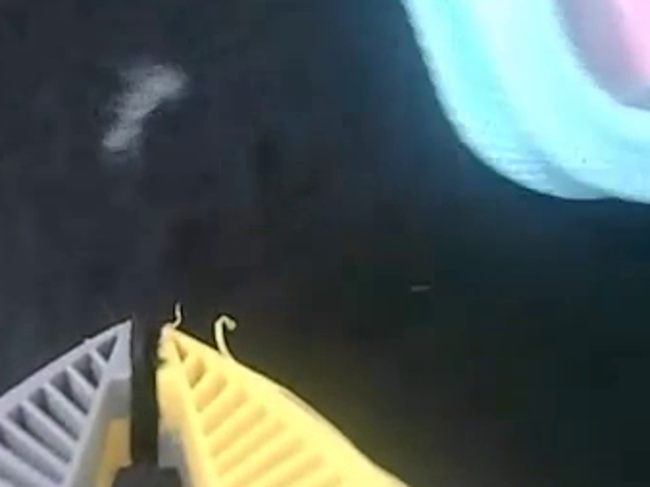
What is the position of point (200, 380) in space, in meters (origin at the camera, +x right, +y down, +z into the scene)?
(-0.017, 0.019, 0.118)

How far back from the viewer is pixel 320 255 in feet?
0.470

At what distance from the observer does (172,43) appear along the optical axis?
5.67 inches

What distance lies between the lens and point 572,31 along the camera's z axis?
14.1 cm

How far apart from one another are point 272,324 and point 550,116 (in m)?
0.053

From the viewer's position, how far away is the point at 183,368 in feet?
0.389

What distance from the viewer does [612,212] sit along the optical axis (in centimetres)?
14.4

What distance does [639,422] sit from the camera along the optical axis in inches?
5.60

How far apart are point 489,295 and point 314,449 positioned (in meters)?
0.050

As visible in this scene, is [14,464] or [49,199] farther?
[49,199]

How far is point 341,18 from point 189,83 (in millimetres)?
27

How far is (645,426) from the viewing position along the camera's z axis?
5.60 inches

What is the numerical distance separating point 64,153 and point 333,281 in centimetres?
5.0

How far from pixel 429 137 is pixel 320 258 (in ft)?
0.087

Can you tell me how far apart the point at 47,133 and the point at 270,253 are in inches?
1.69

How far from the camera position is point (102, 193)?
0.471 feet

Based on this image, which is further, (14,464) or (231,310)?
(231,310)

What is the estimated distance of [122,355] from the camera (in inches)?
4.71

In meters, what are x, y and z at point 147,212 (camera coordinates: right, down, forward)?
(-0.030, -0.005, 0.143)

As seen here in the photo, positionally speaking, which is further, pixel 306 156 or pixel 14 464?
pixel 306 156

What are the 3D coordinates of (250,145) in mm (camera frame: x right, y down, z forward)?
(-12, -16, 144)
